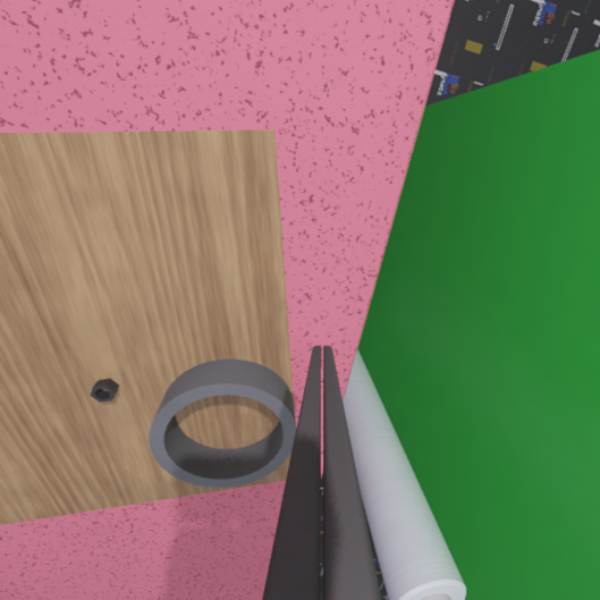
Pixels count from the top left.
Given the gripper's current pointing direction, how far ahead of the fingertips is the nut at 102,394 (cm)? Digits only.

1.3

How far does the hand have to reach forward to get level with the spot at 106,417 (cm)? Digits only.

0.6

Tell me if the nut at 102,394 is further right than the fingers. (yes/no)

No.

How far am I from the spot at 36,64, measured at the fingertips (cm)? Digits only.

17.6

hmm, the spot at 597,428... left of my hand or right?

right

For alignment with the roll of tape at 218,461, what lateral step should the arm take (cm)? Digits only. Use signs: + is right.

-7.6

